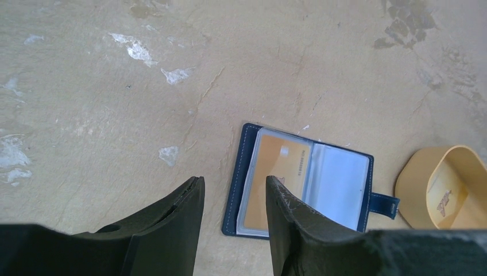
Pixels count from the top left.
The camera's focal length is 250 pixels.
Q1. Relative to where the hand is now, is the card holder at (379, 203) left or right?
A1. right

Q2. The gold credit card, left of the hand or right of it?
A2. right

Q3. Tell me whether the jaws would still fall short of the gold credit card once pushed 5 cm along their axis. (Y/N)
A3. Y

